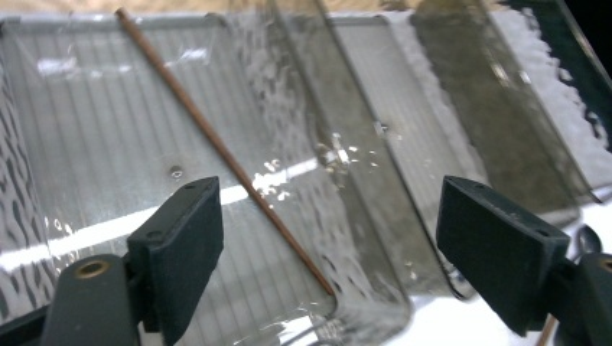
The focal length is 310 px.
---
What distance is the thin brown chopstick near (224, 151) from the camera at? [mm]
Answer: 223
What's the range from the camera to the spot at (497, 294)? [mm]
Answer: 76
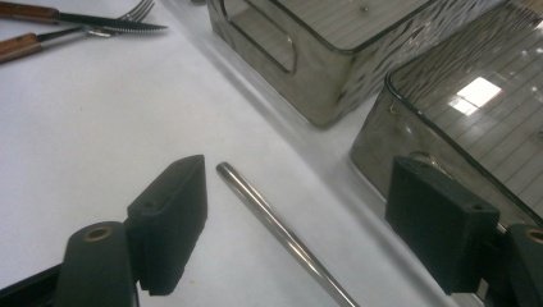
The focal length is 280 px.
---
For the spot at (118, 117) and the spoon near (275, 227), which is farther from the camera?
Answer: spot at (118, 117)
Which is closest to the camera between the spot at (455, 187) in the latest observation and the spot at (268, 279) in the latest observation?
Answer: spot at (455, 187) in the latest observation
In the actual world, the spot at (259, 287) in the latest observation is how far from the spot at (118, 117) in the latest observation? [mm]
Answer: 162
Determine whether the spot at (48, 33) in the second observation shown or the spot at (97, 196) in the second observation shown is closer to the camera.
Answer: spot at (97, 196) in the second observation shown
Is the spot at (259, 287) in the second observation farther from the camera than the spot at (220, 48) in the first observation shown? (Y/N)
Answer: N
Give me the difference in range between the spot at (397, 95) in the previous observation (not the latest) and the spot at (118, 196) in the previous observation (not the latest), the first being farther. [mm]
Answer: 124
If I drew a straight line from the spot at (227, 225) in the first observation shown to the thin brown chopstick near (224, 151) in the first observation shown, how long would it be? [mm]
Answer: 52
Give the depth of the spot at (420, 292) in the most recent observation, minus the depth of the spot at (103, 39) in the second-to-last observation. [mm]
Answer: -61
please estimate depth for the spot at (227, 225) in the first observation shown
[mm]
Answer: 209
